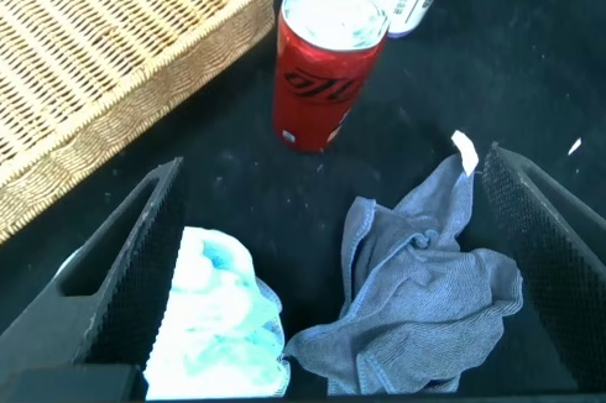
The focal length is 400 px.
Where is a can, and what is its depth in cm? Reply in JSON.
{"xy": [332, 11], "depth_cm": 19.4}
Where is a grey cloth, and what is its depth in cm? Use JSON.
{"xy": [431, 296], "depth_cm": 26.2}
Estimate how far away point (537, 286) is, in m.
0.095
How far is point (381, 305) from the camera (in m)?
0.260
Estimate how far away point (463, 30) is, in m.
0.377
